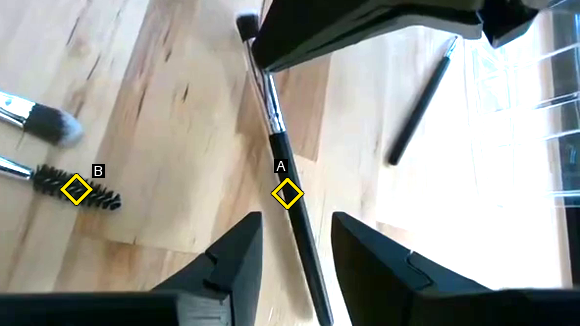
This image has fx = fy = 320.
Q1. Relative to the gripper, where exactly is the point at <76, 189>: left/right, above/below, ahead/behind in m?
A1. Left: 0.069 m, up: 0.017 m, back: 0.009 m

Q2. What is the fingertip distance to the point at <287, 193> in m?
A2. 0.025 m

